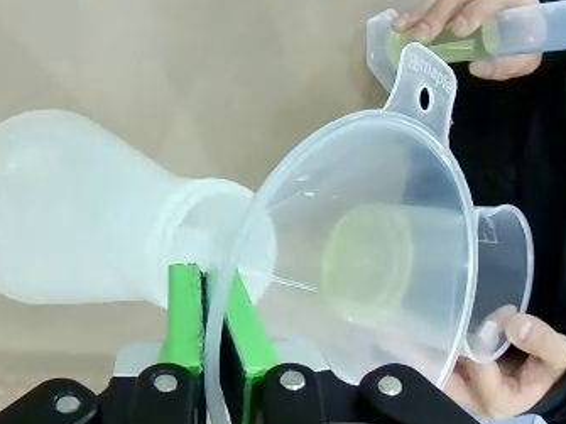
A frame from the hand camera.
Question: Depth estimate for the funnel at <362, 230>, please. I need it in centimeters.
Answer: approx. 19.9 centimeters

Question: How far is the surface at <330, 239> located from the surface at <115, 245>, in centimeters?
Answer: approx. 7.4 centimeters

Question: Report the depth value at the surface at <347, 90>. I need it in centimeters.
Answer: approx. 47.2 centimeters

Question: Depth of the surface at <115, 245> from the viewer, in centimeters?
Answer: approx. 20.7 centimeters

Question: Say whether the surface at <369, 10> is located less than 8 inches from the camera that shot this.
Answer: no

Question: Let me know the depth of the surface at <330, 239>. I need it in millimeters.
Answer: approx. 200 millimeters

